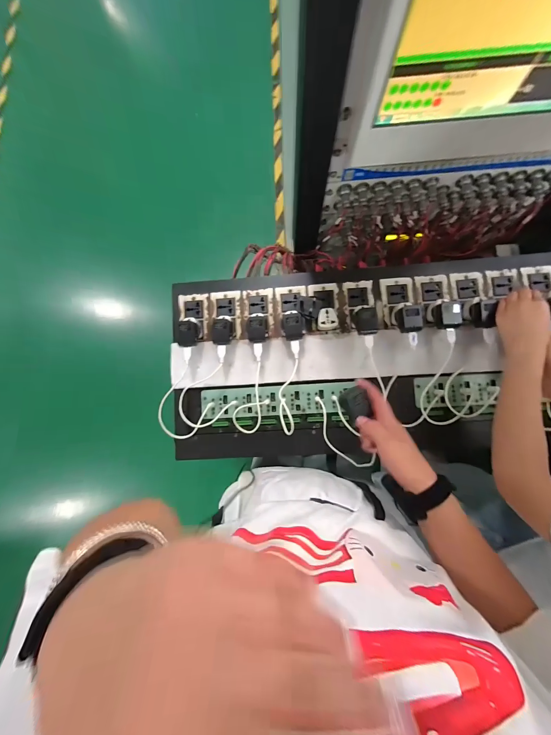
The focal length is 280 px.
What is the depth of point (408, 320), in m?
0.521
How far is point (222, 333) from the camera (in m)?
0.541
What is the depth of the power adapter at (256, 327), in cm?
54.8
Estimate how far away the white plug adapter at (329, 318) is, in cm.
57.1
